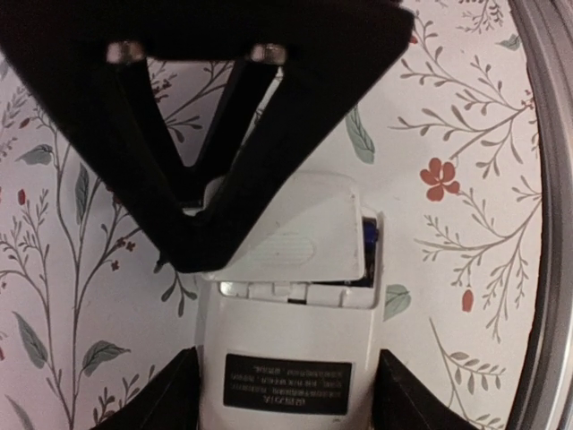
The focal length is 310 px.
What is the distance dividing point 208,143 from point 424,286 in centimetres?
9.1

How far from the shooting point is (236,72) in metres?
0.09

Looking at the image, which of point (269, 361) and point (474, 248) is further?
point (474, 248)

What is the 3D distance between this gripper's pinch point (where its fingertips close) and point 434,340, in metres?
0.06

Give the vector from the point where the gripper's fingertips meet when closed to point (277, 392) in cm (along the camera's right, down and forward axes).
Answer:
(-0.2, 0.1, -1.6)

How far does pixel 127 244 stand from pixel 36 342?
71 mm

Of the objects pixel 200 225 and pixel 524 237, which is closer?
pixel 200 225

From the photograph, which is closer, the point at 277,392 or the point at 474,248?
the point at 277,392

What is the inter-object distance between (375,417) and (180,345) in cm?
7.2

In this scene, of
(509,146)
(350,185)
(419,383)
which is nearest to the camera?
(419,383)

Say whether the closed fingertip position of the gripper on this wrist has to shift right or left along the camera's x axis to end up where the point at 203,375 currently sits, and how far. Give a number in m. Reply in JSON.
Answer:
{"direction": "left", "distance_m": 0.025}

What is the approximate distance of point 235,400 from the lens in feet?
0.25

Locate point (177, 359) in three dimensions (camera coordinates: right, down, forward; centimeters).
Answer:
(-3.3, 4.6, 8.3)

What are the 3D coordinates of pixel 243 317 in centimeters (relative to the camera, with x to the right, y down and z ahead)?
(-1.2, 3.1, 8.4)

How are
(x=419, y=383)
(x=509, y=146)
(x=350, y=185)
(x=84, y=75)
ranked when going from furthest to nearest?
(x=509, y=146) > (x=350, y=185) > (x=419, y=383) > (x=84, y=75)

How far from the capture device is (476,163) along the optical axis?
0.370 ft

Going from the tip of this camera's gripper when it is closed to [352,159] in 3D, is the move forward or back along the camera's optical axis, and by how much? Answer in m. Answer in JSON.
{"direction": "forward", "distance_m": 0.021}

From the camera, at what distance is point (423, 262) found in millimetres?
104

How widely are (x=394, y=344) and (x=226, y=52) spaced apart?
4.02 inches

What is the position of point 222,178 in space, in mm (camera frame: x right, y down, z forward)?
(-22, -11, 105)

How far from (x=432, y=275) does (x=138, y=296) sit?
0.11m

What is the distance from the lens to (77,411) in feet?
0.30

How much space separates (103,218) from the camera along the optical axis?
0.11 meters

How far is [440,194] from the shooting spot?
11.0 centimetres

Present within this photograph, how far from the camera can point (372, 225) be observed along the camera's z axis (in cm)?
9.3

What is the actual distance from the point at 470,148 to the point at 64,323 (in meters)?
0.19

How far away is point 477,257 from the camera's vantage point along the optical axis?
10.3cm
